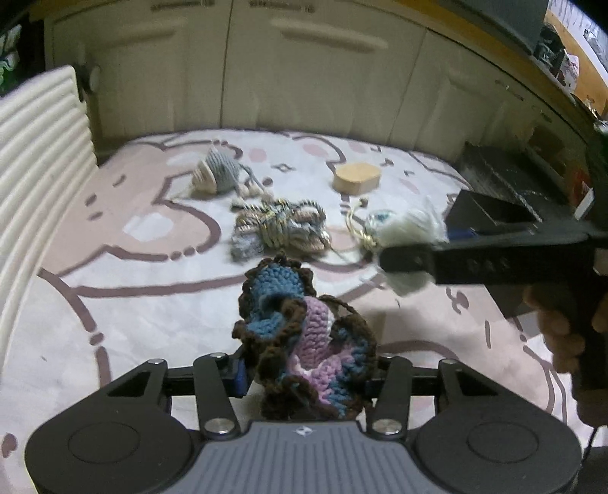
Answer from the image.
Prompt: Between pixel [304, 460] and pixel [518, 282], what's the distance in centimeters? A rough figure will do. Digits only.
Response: 11

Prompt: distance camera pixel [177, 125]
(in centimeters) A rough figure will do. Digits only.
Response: 44

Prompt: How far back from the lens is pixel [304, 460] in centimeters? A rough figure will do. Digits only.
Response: 5

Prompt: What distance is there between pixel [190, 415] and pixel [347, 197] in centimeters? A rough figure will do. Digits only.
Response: 32

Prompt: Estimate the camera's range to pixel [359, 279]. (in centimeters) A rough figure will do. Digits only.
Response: 27

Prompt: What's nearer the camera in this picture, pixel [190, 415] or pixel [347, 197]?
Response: pixel [190, 415]

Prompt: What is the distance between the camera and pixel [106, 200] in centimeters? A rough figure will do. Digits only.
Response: 30

